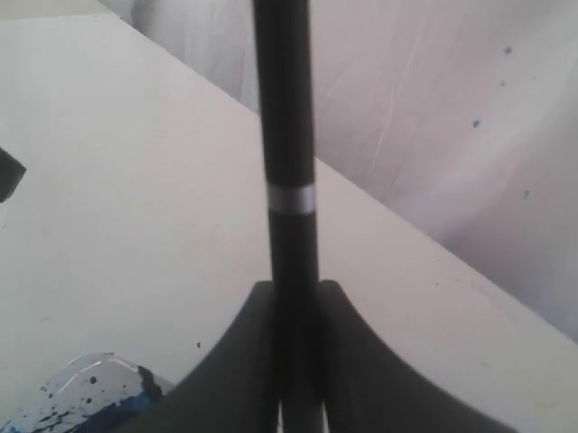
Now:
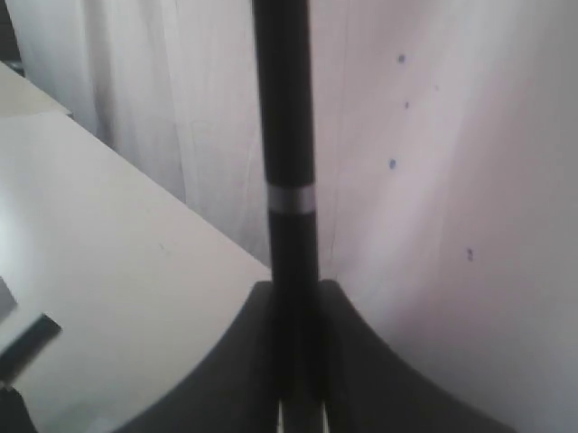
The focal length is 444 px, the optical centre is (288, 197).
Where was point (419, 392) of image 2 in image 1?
on the gripper
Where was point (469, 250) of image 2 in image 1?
[526, 191]
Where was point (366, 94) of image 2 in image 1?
[467, 68]
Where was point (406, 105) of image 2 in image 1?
[502, 84]
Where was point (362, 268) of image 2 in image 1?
[423, 194]
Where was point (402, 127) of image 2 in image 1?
[493, 99]
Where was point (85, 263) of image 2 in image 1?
[217, 169]
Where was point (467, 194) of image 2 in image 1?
[534, 154]
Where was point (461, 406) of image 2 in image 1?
on the gripper
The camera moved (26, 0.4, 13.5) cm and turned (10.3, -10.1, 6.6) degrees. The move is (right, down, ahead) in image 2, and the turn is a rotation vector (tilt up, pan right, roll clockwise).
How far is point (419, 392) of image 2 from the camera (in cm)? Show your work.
Same point in image 1: it moves with the camera, so can't triangulate
Depth by eye ≈ 6.8 cm
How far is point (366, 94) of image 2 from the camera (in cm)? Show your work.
Same point in image 1: (467, 68)
Lens distortion: small
Corrected for the turn = (467, 68) rotated by (-10.3, 10.1, -6.6) degrees = (543, 119)
Parallax in x = 543 − 366 = 177 px
Pixels from centre = 543 − 288 = 255 px
Depth = (focal length × move right − pixels from centre × move ahead) / parallax = (444 × 26 − 255 × 13.5) / 177 = (11544 − 3442.5) / 177 = 8101.5 / 177 = 45.8 cm
